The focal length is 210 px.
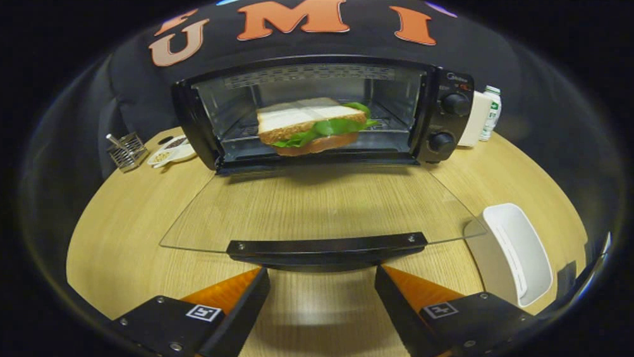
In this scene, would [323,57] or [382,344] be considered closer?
[382,344]

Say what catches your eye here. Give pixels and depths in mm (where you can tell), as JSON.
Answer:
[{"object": "small dish", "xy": [172, 152], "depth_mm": 411}, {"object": "toaster oven", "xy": [449, 125], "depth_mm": 220}, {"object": "glass door", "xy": [316, 210]}, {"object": "white tray", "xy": [515, 250]}, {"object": "little wire basket", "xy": [126, 150]}, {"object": "door handle", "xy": [325, 248], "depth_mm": 166}]

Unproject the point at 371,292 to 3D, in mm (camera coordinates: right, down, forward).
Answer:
(50, 117, 156)

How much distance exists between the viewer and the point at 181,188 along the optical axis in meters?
0.297

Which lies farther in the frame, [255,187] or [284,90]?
[284,90]

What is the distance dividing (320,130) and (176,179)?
0.943 ft

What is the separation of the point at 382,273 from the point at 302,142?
6.60 inches

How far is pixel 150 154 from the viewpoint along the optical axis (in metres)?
0.477

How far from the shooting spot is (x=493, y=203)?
0.748 ft

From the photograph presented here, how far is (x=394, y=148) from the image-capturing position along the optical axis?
0.277m

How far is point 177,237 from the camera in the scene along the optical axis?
0.698 ft

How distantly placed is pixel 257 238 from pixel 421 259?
0.177 m

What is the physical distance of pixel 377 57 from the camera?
186mm

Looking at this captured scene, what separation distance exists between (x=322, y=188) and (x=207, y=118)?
0.188m

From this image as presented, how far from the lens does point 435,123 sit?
0.725 feet

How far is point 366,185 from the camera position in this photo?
26.7cm

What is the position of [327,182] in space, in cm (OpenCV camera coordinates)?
(1.4, 0.6, 27.3)

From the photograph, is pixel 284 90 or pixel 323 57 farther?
pixel 284 90
